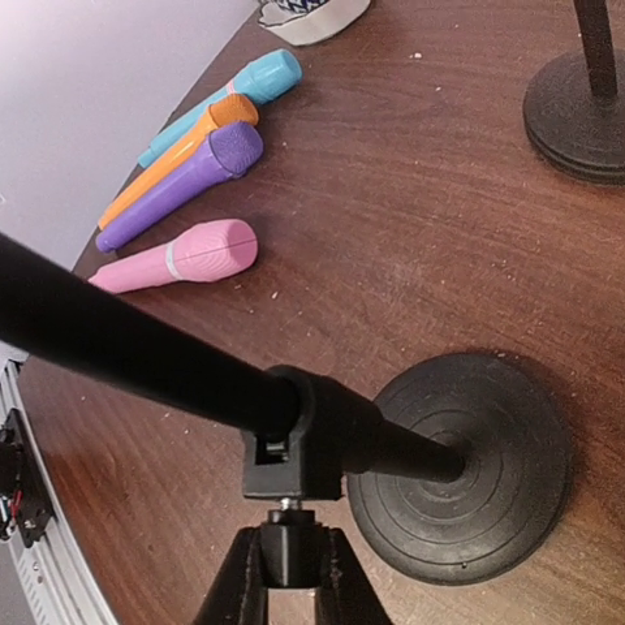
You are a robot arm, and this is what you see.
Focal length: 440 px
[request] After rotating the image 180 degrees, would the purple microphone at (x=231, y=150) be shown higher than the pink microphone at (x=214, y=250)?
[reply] No.
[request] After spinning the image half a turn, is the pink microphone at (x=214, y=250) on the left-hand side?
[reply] No.
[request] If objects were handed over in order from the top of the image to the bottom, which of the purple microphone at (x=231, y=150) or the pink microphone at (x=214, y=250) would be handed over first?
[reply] The purple microphone.
